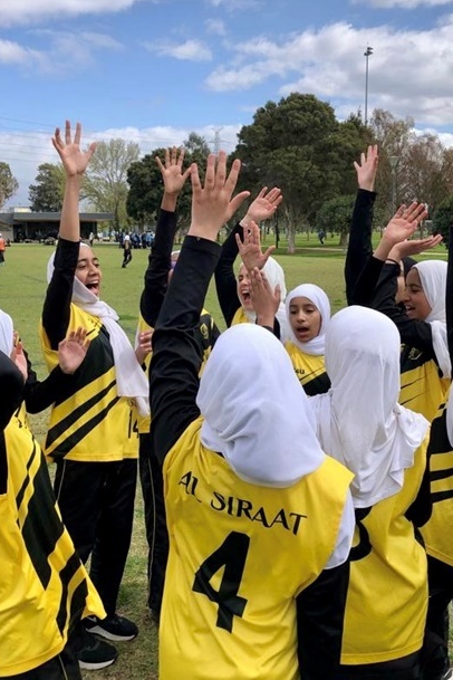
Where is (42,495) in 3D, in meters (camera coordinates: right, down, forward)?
(-0.63, 0.54, 2.15)

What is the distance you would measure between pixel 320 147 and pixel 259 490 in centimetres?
3960

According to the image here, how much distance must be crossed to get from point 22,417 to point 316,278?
792 inches

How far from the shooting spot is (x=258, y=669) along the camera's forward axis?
5.36 feet

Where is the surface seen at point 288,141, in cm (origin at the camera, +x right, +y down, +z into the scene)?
(397, -1271, 3923)

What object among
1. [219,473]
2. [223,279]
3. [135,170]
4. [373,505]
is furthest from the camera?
[135,170]

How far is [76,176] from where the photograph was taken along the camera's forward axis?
3.27m

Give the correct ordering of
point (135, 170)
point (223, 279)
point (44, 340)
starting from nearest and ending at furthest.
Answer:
1. point (44, 340)
2. point (223, 279)
3. point (135, 170)

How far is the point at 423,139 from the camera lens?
4348cm

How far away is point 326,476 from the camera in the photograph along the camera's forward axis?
1.59m

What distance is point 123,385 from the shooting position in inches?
136

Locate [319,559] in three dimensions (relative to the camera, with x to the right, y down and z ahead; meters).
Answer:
(0.24, 0.57, 1.58)

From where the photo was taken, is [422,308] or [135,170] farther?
[135,170]

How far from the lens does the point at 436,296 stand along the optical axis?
339cm

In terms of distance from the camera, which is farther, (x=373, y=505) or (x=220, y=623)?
(x=373, y=505)

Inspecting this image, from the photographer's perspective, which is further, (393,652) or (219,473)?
(393,652)

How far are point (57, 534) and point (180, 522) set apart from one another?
0.64 metres

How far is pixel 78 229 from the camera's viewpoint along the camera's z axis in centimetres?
308

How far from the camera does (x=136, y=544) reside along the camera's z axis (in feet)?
15.6

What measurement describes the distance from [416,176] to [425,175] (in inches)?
26.7

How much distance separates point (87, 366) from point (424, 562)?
1979 mm

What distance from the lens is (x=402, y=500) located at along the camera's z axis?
81.5 inches

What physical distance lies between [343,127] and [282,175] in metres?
5.47
